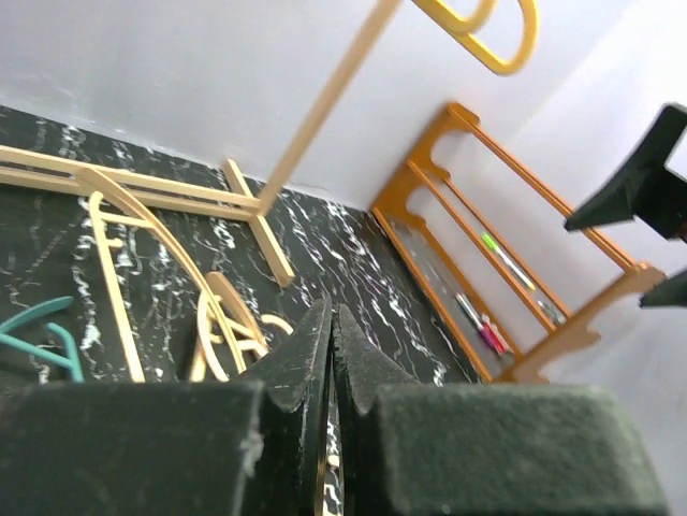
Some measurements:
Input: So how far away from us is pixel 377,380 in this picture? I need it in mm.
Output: 83 mm
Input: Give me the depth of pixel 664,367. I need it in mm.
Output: 677 mm
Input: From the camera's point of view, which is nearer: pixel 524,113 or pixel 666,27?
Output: Pixel 666,27
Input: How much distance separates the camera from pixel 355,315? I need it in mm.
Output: 646 mm
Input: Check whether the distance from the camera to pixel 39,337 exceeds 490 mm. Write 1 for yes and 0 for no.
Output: 0
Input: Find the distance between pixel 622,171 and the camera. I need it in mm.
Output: 350 mm
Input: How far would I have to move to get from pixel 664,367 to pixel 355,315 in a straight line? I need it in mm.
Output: 514 mm
